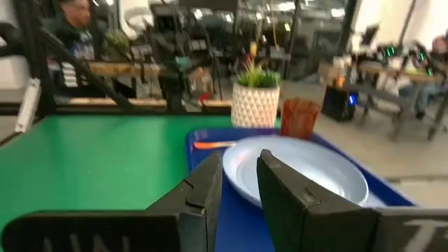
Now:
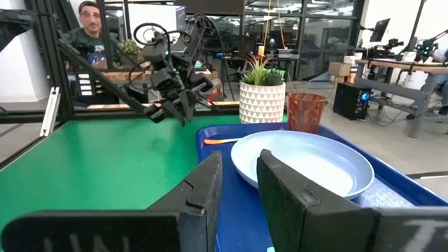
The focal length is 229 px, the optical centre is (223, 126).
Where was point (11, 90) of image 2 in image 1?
out of view
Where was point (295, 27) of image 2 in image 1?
[288, 28]
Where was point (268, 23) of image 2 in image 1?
[261, 22]
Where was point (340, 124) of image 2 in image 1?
[327, 126]
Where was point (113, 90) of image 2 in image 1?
[98, 84]
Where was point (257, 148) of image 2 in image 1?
[249, 154]
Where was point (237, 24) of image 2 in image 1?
[230, 21]
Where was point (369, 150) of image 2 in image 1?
[354, 153]
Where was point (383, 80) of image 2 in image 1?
[370, 85]
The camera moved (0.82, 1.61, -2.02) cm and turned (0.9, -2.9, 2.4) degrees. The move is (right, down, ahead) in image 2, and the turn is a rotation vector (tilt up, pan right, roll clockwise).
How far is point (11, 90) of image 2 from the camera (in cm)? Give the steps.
Match in image 1: out of view, so can't triangulate
Depth ≈ 358.8 cm
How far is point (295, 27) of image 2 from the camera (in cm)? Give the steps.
Match in image 1: (288, 28)
Lens distortion: small
Without the rotation = (288, 28) rotated by (-0.9, 2.9, -2.4) degrees = (296, 28)
Parallax in x = 296 - 295 = 1 px, too small to triangulate
Depth ≈ 492.4 cm
